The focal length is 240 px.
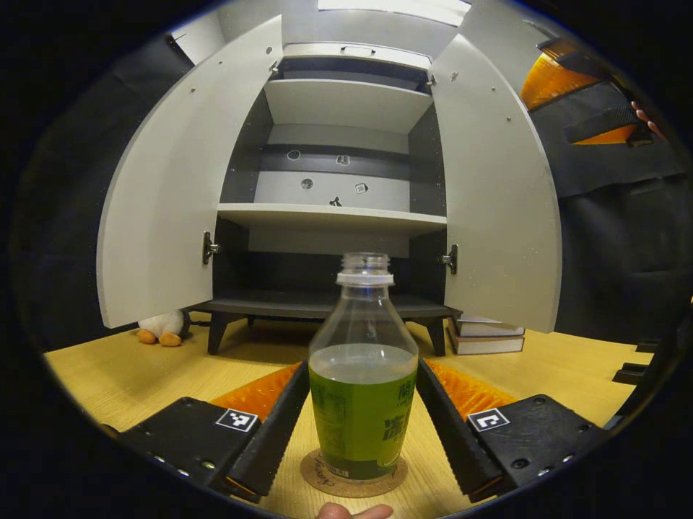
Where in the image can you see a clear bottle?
(363, 390)

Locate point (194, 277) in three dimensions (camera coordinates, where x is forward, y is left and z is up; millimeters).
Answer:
(296, 232, -30)

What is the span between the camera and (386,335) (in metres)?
0.108

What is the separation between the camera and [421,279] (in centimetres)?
53.6

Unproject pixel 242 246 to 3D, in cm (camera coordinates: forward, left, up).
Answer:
(54.5, 26.6, 3.7)

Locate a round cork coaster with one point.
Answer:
(315, 476)

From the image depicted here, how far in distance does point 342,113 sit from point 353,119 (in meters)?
0.046

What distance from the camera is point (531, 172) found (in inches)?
7.87

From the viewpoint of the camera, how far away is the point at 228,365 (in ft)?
1.178

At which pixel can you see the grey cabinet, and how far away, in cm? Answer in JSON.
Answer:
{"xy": [337, 217], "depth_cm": 42.0}

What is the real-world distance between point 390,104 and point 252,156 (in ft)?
1.391

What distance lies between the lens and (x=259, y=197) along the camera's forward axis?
0.631m

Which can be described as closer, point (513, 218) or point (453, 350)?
point (513, 218)

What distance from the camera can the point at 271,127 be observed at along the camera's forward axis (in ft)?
2.026

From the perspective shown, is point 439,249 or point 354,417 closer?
point 354,417

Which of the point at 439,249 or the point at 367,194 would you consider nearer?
the point at 439,249

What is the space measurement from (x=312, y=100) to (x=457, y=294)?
0.689m

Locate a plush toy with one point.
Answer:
(162, 328)

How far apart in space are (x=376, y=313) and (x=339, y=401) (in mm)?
57

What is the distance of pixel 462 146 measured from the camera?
35.0 centimetres

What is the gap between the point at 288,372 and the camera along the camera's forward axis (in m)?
0.129
